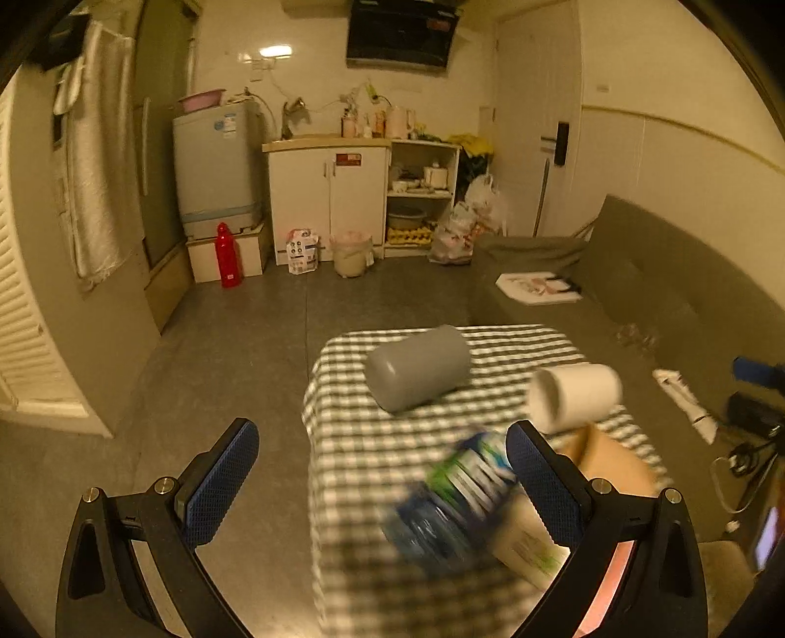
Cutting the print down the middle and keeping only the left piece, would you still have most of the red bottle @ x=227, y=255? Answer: Yes
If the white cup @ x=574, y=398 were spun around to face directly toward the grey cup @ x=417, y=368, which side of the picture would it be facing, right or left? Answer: Left
